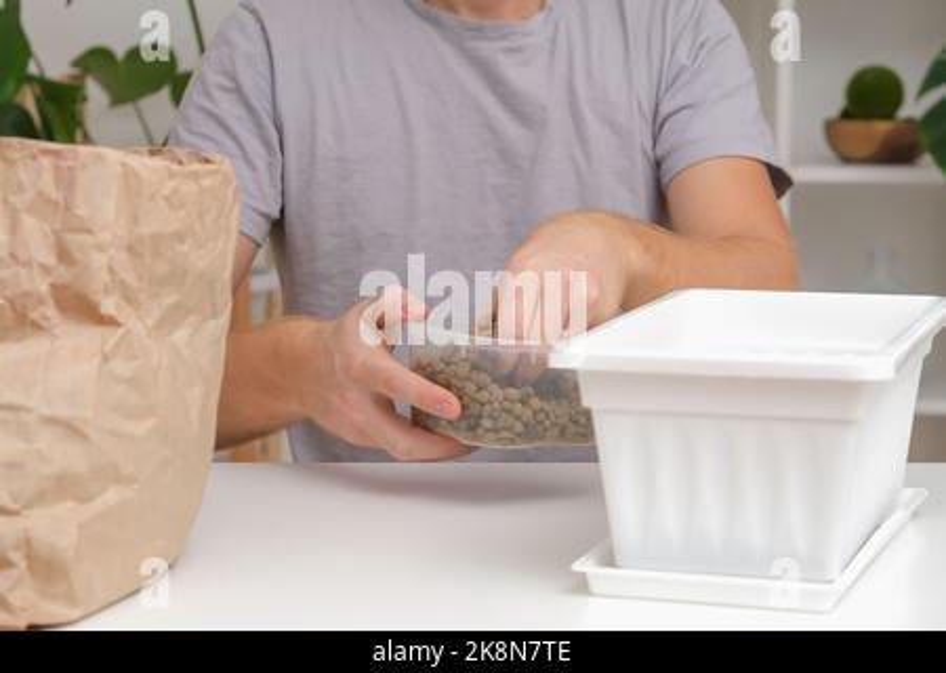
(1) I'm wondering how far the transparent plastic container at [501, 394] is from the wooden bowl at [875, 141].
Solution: My estimate is 180.9 cm.
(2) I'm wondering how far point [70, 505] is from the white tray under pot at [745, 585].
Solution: My estimate is 39.9 cm.
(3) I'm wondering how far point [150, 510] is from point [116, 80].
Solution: My estimate is 179.8 cm.
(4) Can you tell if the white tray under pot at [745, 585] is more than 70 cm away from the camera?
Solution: Yes.
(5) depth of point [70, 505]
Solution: About 149.6 cm from the camera.
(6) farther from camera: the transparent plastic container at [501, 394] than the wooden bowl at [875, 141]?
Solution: No.
